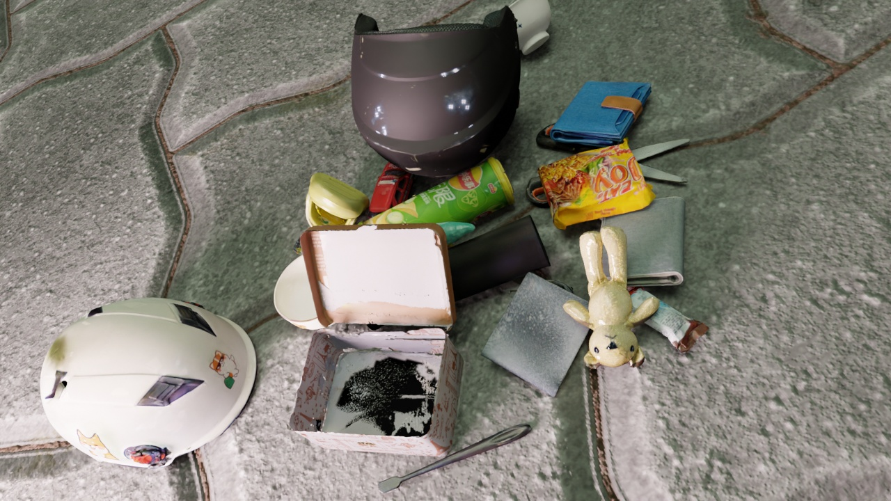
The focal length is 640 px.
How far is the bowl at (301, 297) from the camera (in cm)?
86.3
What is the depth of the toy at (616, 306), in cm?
70.3
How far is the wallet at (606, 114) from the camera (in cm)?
89.9
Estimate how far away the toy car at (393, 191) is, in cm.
94.7
